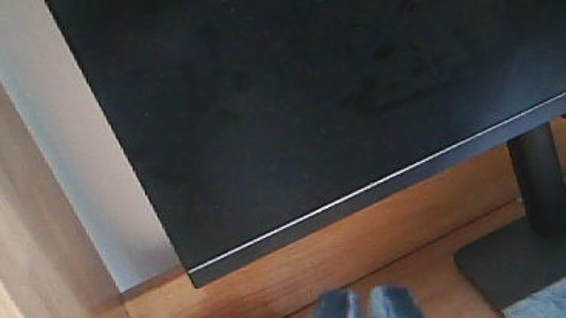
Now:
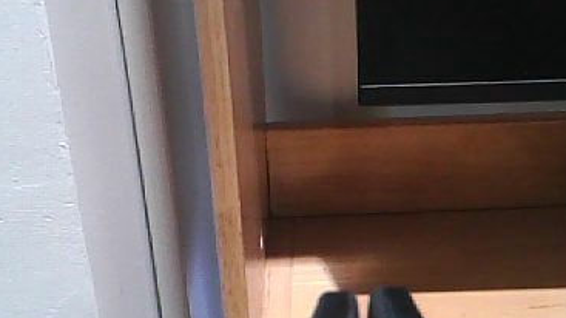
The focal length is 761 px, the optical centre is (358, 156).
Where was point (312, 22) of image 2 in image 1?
[125, 179]
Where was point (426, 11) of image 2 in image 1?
[220, 179]
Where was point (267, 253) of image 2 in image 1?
out of view
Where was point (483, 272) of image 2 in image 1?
out of view
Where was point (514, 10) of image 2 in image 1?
[302, 144]
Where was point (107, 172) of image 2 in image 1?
out of view
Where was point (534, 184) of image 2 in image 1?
[398, 235]
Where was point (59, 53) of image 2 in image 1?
out of view
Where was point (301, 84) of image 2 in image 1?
[140, 239]
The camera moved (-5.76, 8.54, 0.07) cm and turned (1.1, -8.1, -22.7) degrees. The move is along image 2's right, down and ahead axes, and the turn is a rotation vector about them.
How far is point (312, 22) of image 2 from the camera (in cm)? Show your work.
Match in image 1: (125, 179)
Lens distortion: small
With the camera's turn undone = (125, 179) rotated by (-1.1, 8.1, 22.7) degrees = (242, 124)
Parallax in y = 124 - 22 = 102 px
Pixels from centre = 124 - 156 = -32 px
Depth = (focal length * move down - pixels from centre * move ahead) / parallax = (761 * 8.54 - (-32) * 0.07) / 102 = (6498.94 - (-2.24)) / 102 = 6501.18 / 102 = 63.7 cm
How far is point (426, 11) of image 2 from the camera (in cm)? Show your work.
Match in image 1: (220, 179)
Lens distortion: small
With the camera's turn undone = (220, 179) rotated by (-1.1, 8.1, 22.7) degrees = (325, 159)
Parallax in y = 159 - 11 = 148 px
Pixels from centre = 159 - 156 = 3 px
Depth = (focal length * move down - pixels from centre * move ahead) / parallax = (761 * 8.54 - 3 * 0.07) / 148 = (6498.94 - 0.21) / 148 = 6498.73 / 148 = 43.9 cm
